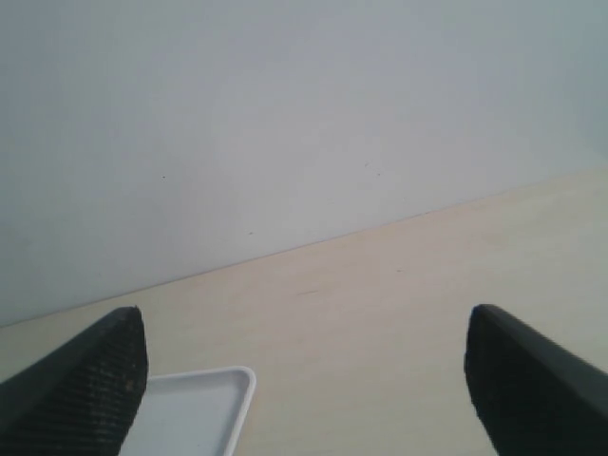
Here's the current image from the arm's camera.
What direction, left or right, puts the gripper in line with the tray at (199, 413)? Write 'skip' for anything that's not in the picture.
Left.
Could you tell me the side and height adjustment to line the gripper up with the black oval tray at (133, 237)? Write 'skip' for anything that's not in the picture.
skip
